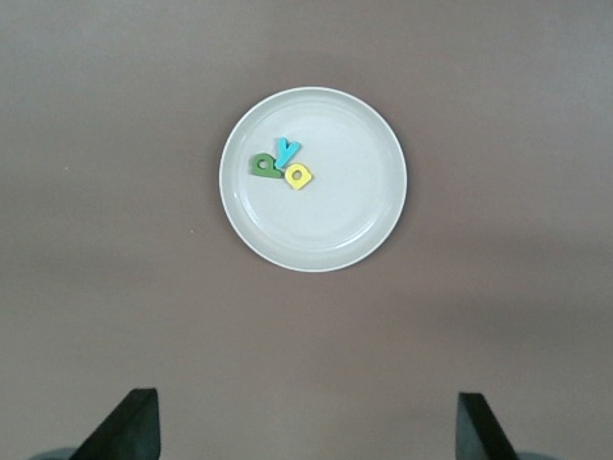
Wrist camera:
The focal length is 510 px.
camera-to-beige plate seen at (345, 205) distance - 565 millimeters
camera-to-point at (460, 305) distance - 590 millimeters
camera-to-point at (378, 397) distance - 626 millimeters
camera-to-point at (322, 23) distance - 522 millimeters
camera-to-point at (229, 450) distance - 656 millimeters
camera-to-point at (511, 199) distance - 556 millimeters
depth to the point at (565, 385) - 608 millimeters
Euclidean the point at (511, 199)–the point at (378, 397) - 288 millimeters
